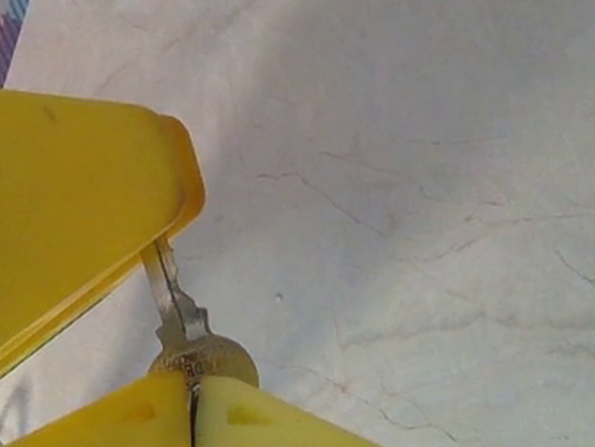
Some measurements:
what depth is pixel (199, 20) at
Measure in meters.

Roughly 0.421 m.

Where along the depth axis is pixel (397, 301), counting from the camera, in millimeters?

Roughly 304 mm.

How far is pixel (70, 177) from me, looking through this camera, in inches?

Roughly 3.1 in.

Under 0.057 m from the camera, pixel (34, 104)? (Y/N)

N.

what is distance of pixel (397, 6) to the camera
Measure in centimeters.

Roughly 32.7 cm.

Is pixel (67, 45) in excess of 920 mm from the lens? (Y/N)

N.

